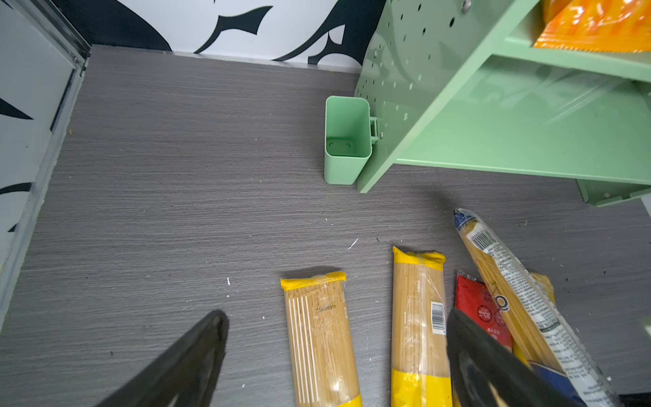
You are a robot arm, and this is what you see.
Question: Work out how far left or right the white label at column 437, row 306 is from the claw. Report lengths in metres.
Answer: right by 0.153 metres

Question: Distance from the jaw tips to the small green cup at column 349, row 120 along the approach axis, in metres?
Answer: 0.310 metres

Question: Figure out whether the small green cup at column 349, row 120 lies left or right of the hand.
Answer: right

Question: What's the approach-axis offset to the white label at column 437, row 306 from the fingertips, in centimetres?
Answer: 16.4 centimetres

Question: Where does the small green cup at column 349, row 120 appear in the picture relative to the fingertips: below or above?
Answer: above

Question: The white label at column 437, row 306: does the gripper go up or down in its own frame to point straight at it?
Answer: down

